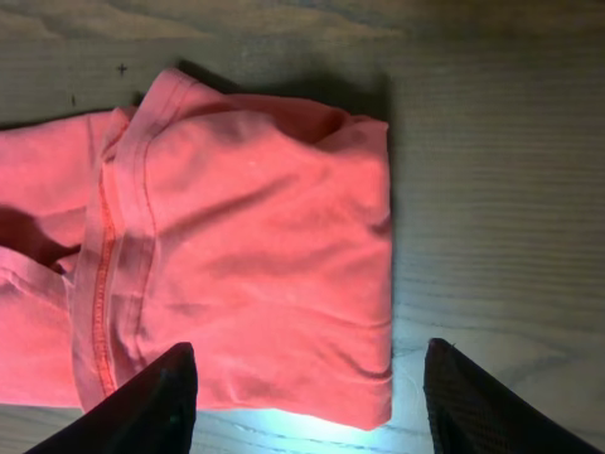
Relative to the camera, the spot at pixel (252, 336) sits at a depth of 24.1 centimeters.
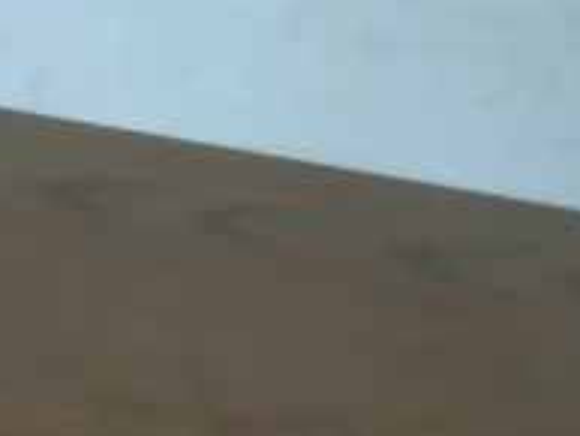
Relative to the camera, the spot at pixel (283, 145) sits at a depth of 62.2 centimeters.
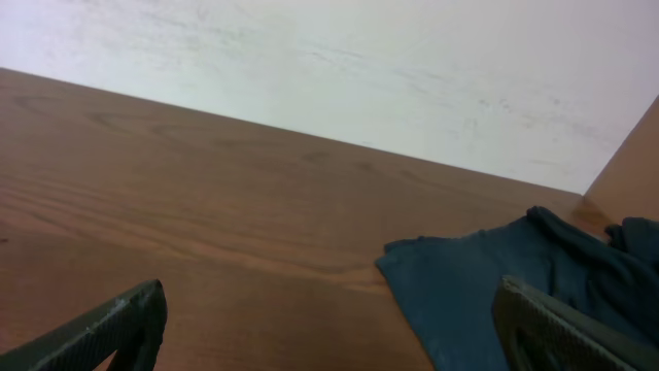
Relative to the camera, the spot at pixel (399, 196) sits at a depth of 49.4 centimeters.
